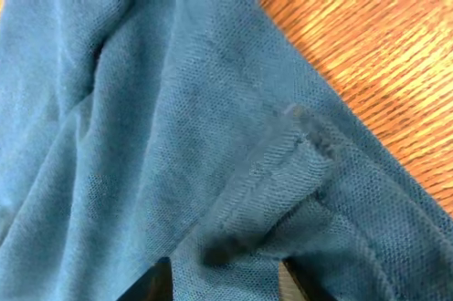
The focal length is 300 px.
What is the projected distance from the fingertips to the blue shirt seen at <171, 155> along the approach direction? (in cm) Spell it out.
three centimetres
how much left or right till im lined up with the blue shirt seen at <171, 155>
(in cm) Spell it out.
left: two centimetres
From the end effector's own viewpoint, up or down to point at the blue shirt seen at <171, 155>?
up
